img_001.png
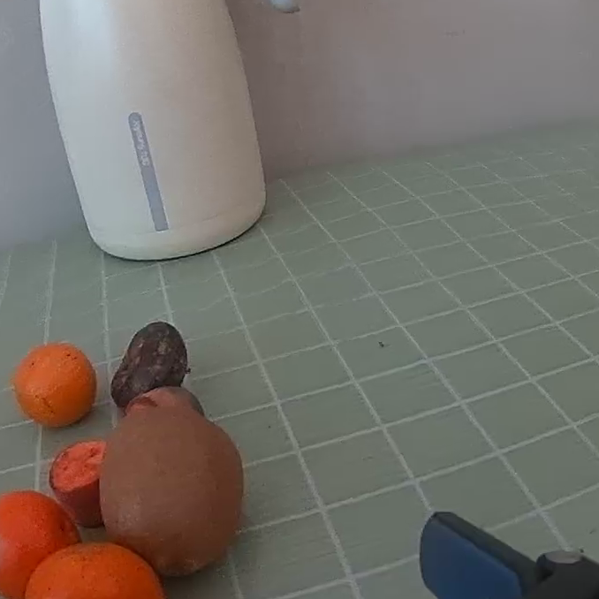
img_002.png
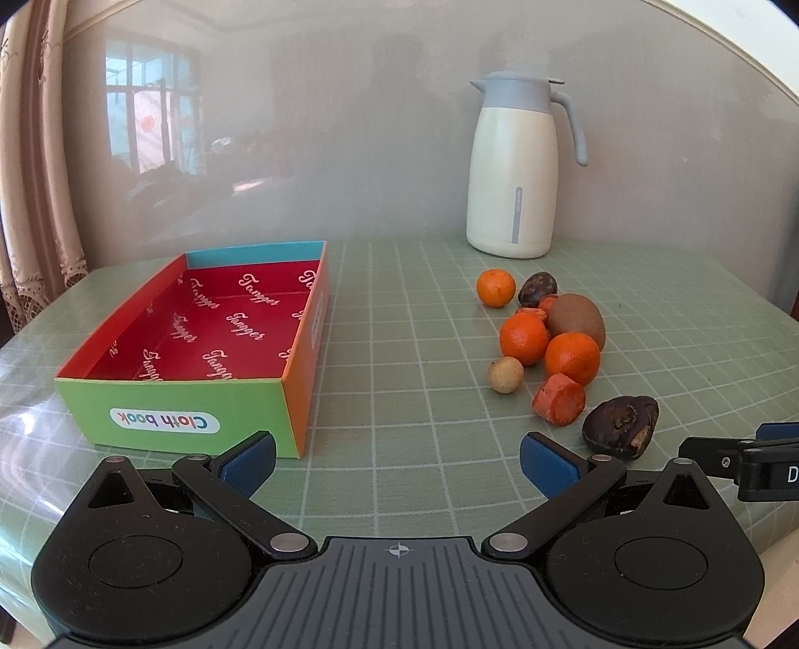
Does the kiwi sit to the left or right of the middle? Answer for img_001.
Left
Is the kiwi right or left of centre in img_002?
Right
